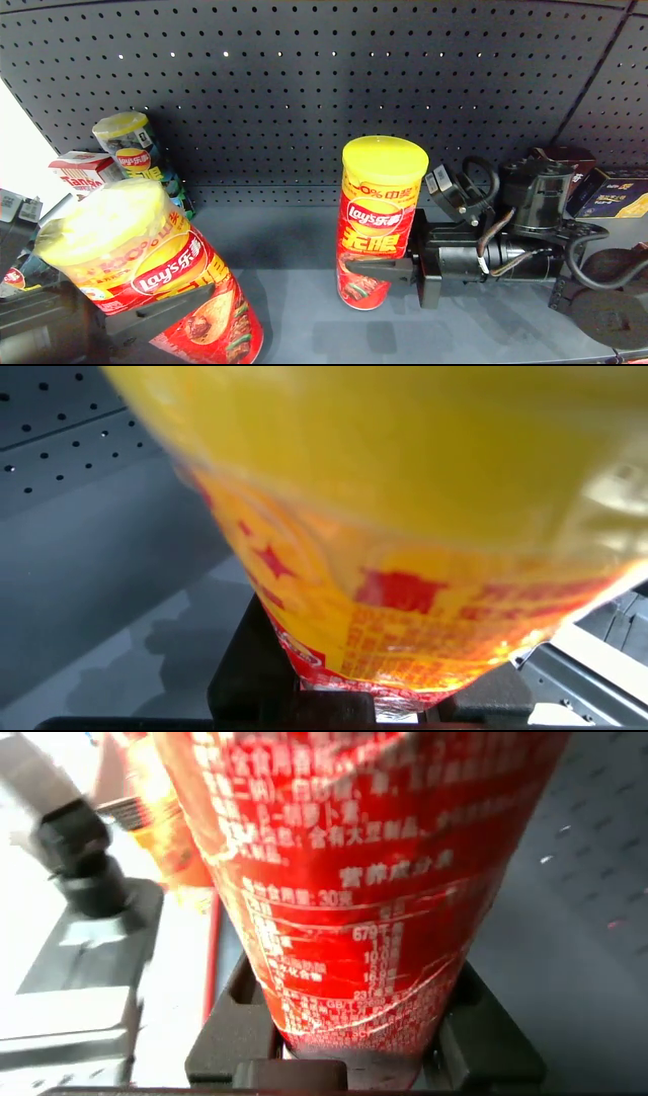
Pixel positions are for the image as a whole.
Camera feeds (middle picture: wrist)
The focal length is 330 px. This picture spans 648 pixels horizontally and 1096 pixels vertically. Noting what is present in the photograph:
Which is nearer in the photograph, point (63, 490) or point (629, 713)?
point (63, 490)

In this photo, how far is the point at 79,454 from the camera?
0.929 feet

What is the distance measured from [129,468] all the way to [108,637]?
170mm

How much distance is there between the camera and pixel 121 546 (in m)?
0.271

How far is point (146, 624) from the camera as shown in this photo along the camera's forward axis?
242 mm

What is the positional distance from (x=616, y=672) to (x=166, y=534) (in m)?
0.548

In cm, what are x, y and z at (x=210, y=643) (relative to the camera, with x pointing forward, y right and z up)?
(24.4, -8.4, -6.8)

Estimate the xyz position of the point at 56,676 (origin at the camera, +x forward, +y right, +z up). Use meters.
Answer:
(0.213, -0.174, -0.082)

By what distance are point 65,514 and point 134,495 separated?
2.16 inches

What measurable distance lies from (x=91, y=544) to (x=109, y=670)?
0.108 meters

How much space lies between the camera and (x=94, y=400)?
271 mm

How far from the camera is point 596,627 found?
45.4cm

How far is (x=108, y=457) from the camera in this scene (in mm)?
303

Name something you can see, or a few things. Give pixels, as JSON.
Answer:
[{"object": "tilted can", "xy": [406, 518]}]

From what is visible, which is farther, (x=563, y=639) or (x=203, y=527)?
(x=563, y=639)

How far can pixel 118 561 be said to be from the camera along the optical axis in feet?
0.865

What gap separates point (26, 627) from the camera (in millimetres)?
225

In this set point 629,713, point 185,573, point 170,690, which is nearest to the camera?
point 170,690
